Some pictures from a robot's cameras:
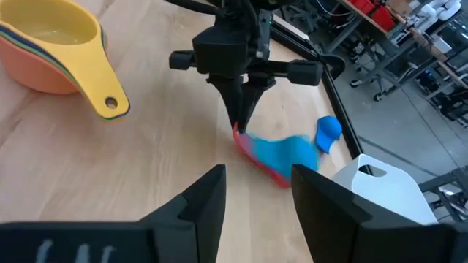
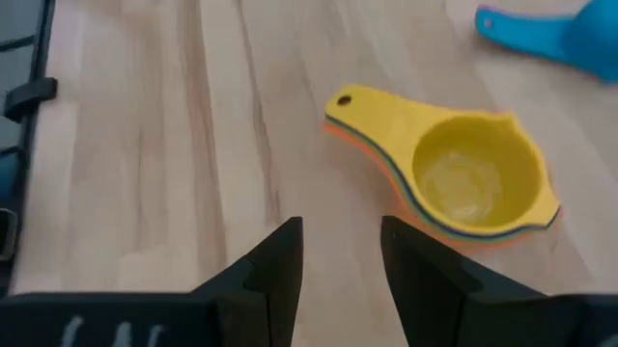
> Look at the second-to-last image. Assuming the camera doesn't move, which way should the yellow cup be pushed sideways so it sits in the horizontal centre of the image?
right
